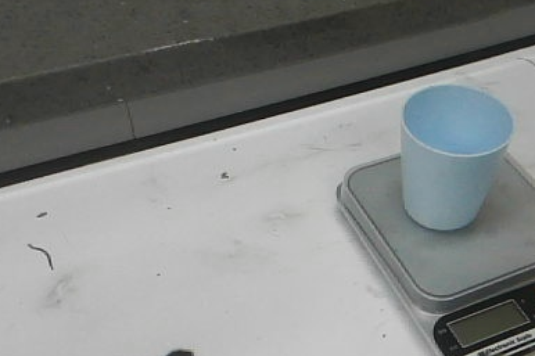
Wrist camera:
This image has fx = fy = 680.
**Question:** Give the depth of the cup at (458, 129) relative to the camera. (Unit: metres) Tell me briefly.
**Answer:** Depth: 0.481 m.

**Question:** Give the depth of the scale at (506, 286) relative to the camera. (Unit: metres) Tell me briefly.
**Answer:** Depth: 0.475 m.

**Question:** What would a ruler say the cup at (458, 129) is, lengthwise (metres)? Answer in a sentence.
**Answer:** I'd guess 0.099 m.

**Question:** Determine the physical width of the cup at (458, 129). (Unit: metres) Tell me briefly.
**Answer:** Maybe 0.067 m.

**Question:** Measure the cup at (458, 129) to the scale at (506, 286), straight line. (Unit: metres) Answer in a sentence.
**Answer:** I'd say 0.115 m.

